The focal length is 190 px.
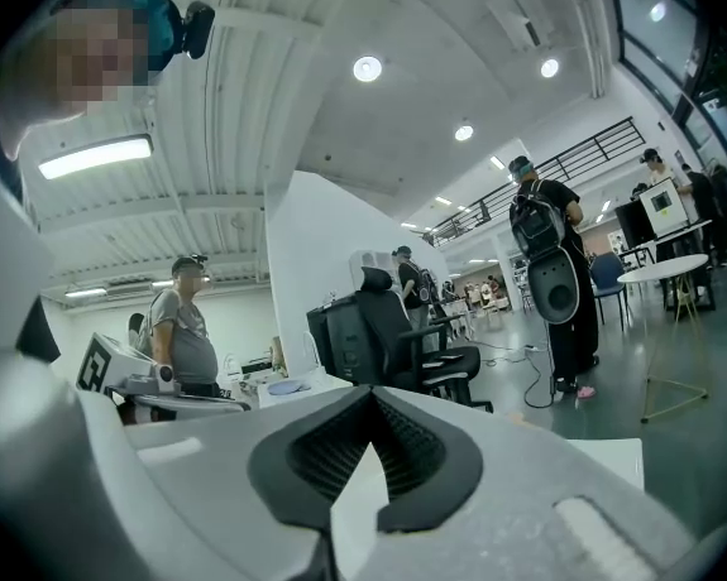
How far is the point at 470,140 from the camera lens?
166.92 inches

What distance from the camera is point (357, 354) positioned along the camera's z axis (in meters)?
1.384

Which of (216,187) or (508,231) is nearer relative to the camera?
(216,187)

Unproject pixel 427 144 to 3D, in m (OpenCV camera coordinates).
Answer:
(1.807, -4.223, 4.585)

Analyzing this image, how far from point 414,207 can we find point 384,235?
4.459 m

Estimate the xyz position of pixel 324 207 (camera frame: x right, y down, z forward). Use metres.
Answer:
(-0.637, -1.336, 2.939)

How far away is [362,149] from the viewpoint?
4584mm

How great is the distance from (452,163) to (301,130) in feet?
19.378

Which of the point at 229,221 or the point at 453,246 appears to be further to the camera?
the point at 453,246

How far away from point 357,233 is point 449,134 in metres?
4.369

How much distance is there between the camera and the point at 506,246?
4515 mm

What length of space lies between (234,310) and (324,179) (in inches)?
135.53

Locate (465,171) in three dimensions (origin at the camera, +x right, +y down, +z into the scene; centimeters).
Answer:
(330.9, -395.1, 523.0)

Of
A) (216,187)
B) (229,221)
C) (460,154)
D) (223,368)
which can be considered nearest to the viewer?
(216,187)

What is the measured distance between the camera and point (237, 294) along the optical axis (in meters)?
4.106

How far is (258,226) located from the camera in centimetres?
261.1

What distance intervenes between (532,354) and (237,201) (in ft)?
12.099

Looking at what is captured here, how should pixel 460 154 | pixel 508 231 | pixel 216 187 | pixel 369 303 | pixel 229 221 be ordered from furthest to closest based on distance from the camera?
pixel 460 154
pixel 508 231
pixel 229 221
pixel 216 187
pixel 369 303

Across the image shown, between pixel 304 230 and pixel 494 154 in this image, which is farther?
pixel 494 154

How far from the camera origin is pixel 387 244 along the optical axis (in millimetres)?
3368

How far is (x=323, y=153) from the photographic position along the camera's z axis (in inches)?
175.38

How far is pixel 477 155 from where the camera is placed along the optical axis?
4697mm

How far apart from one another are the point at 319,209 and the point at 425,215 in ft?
19.190
